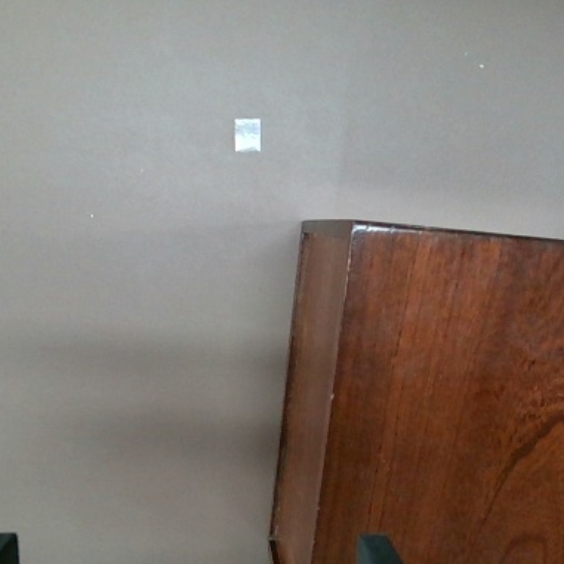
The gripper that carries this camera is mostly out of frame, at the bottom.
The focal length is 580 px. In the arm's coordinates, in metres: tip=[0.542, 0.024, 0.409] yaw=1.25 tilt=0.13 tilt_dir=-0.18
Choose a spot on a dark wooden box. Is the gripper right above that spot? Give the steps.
Dark wooden box: at (489, 410)
Spot straight below the gripper: (207, 309)
Gap right in the picture ≈ 0.188 m
Gap up in the picture ≈ -0.037 m
Picture right, in the arm's axes = (cos(yaw), sin(yaw)) = (cos(1.25), sin(1.25)) = (0.315, 0.949)
Picture up, in the arm's axes = (-sin(yaw), cos(yaw)) = (-0.949, 0.315)
Move = gap right × picture right + gap up × picture up = 0.188 × (0.315, 0.949) + (-0.037) × (-0.949, 0.315) = (0.094, 0.167) m
Target = tip + move = (0.542, 0.024) + (0.094, 0.167) = (0.636, 0.191) m
Distance to move = √(0.094² + 0.167²) = 0.192 m
Lined up (within 0.02 m)? 0.192 ≥ 0.02, so no
